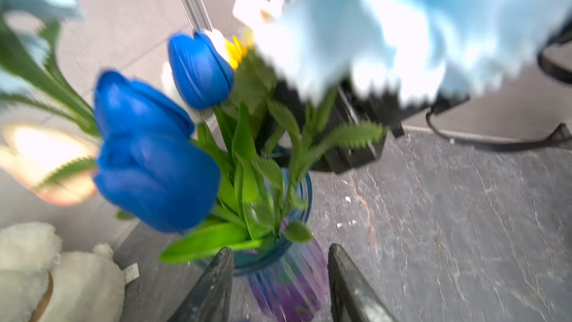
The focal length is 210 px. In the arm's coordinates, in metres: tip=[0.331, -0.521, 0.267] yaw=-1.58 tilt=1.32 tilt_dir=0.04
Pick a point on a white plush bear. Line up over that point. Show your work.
White plush bear: pixel (43, 291)
Going straight down, the gripper lands: below the picture
Error right in the picture ≈ -0.311 m
Error up in the picture ≈ 0.040 m
Picture right, in the arm's axes = (cos(yaw), sin(yaw)) = (cos(-1.58), sin(-1.58)) = (-0.009, -1.000)
Picture up, in the arm's axes = (-sin(yaw), cos(yaw)) = (1.000, -0.009)
Move = error right × picture right + error up × picture up = -0.311 × (-0.009, -1.000) + 0.040 × (1.000, -0.009) = (0.043, 0.311) m
Goal = tip + move = (0.331, -0.521) + (0.043, 0.311) = (0.374, -0.210) m
Distance to move = √(0.043² + 0.311²) = 0.314 m
Lined up before the move (within 0.02 m)? 0.314 ≥ 0.02, so no
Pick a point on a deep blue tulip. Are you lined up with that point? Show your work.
Deep blue tulip: pixel (132, 106)
Going straight down, the gripper lands: below the picture
Error right in the picture ≈ -0.048 m
Error up in the picture ≈ 0.038 m
Picture right, in the arm's axes = (cos(yaw), sin(yaw)) = (cos(-1.58), sin(-1.58)) = (-0.009, -1.000)
Picture up, in the arm's axes = (-sin(yaw), cos(yaw)) = (1.000, -0.009)
Move = error right × picture right + error up × picture up = -0.048 × (-0.009, -1.000) + 0.038 × (1.000, -0.009) = (0.038, 0.048) m
Goal = tip + move = (0.331, -0.521) + (0.038, 0.048) = (0.369, -0.473) m
Distance to move = √(0.038² + 0.048²) = 0.061 m
Lined up (within 0.02 m)? 0.061 ≥ 0.02, so no
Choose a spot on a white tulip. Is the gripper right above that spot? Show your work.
White tulip: pixel (41, 148)
Going straight down, the gripper lands: below the picture
Error right in the picture ≈ -0.102 m
Error up in the picture ≈ 0.036 m
Picture right, in the arm's axes = (cos(yaw), sin(yaw)) = (cos(-1.58), sin(-1.58)) = (-0.009, -1.000)
Picture up, in the arm's axes = (-sin(yaw), cos(yaw)) = (1.000, -0.009)
Move = error right × picture right + error up × picture up = -0.102 × (-0.009, -1.000) + 0.036 × (1.000, -0.009) = (0.037, 0.102) m
Goal = tip + move = (0.331, -0.521) + (0.037, 0.102) = (0.368, -0.419) m
Distance to move = √(0.037² + 0.102²) = 0.109 m
Lined up (within 0.02 m)? 0.109 ≥ 0.02, so no
